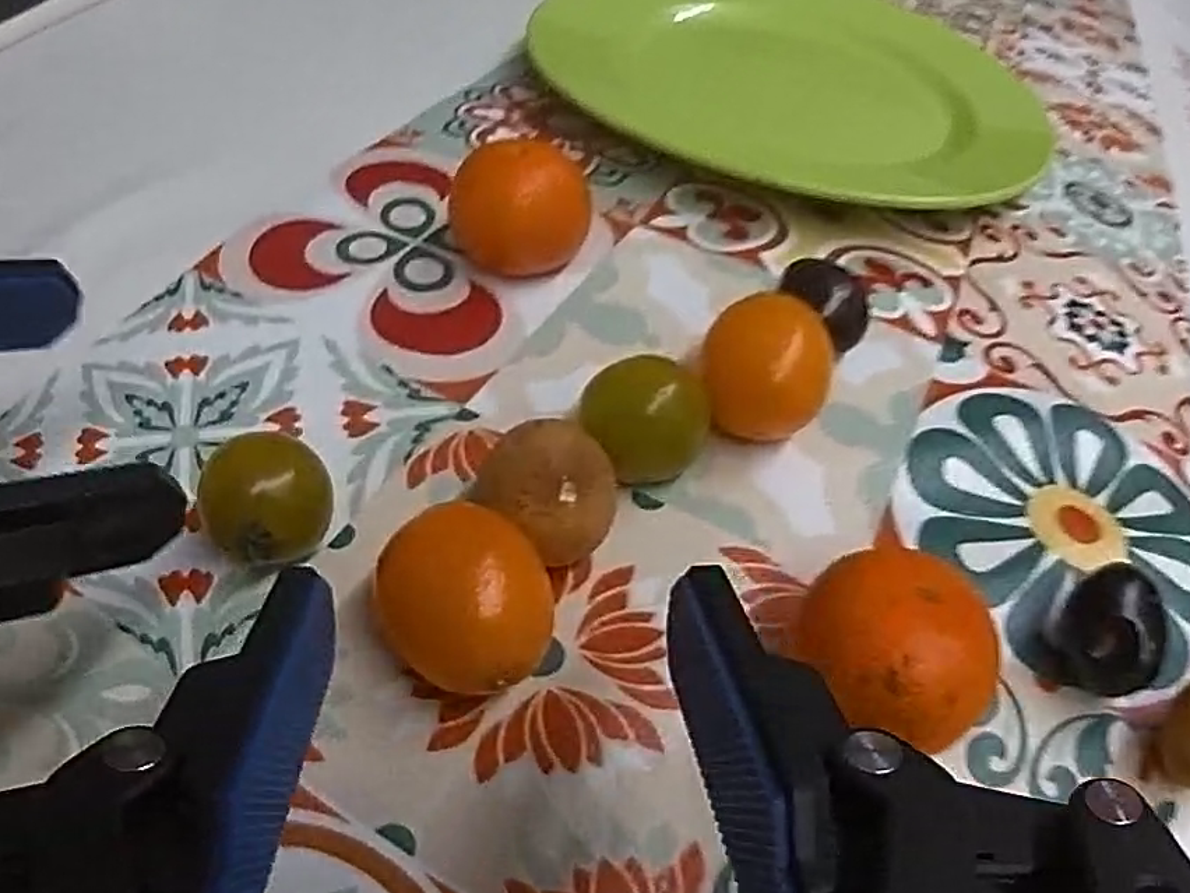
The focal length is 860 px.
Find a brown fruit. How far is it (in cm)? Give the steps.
Pixel: (545, 478)
Opposite edges: (501, 439), (607, 534)
Apparent size = √((607 - 501)² + (534 - 439)²) = 142 px
Real size ≈ 2.7 cm
Distance from the camera = focal length × real size / apparent size = 860 × 2.7 / 142 = 16.4 cm
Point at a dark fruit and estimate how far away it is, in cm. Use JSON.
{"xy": [1104, 636], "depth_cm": 13.2}
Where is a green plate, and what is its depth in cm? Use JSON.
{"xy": [778, 81], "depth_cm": 32.5}
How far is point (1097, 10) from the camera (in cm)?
48.9
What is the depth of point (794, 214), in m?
0.26
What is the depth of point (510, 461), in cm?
16.1
